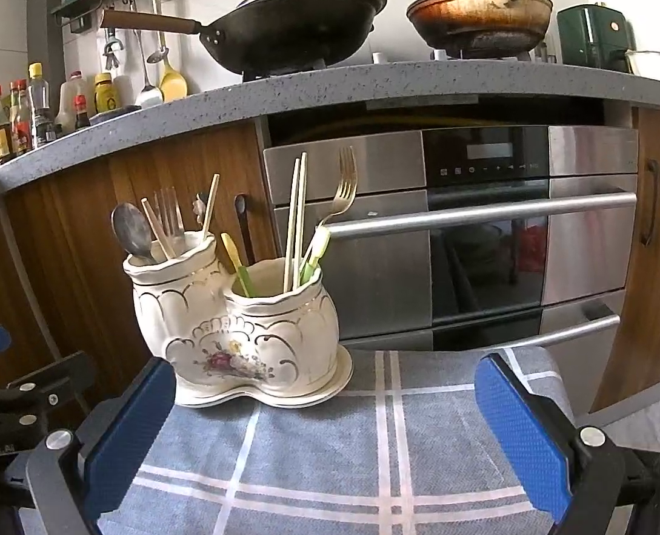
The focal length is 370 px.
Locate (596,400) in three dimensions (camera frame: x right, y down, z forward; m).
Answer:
(0.590, 0.298, 0.631)

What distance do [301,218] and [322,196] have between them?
0.565 ft

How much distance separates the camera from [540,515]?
174 millimetres

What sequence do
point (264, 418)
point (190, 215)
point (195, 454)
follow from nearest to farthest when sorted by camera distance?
point (195, 454) < point (264, 418) < point (190, 215)

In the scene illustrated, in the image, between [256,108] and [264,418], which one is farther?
[256,108]

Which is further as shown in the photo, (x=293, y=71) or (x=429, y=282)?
(x=293, y=71)

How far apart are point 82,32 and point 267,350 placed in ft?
3.888

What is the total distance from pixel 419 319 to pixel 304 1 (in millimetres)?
538

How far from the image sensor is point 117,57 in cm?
81.2

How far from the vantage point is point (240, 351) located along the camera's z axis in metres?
0.283

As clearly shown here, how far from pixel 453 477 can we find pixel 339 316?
1.077 feet

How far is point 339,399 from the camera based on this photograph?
32.2 cm

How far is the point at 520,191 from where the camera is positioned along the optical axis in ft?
1.526

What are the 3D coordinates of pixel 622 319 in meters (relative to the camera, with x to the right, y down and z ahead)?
(0.561, 0.103, 0.550)

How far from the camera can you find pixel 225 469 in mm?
256

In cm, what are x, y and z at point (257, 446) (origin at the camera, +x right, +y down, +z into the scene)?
(-5.9, 14.8, 27.9)

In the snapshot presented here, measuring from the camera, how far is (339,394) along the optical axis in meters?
0.327

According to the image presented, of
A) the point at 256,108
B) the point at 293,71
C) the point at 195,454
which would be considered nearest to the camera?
the point at 195,454

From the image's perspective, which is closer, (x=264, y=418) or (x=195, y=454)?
(x=195, y=454)

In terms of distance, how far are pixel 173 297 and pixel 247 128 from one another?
0.254m

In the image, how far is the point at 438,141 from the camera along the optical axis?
1.446 feet

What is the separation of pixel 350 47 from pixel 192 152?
15.58 inches

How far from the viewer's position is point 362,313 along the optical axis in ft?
1.749
